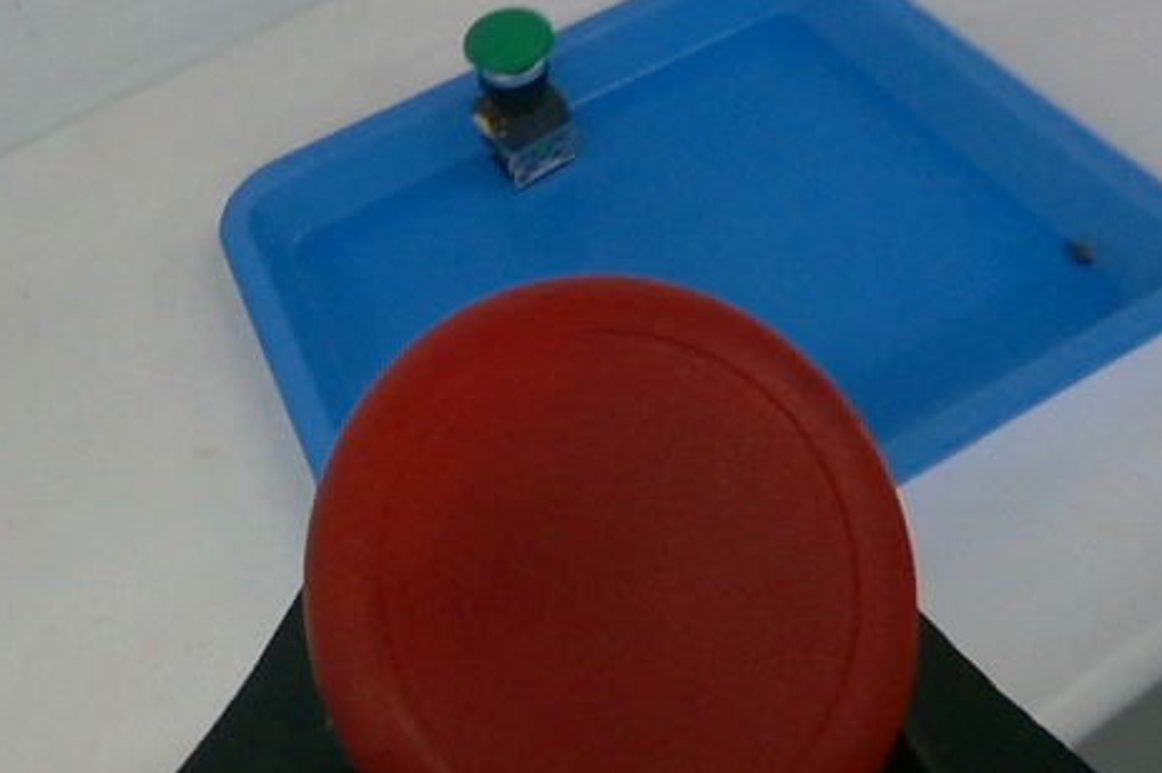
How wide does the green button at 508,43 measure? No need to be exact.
4 cm
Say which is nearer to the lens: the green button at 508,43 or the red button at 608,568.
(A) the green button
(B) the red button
B
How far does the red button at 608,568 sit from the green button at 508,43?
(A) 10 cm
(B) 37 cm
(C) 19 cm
B
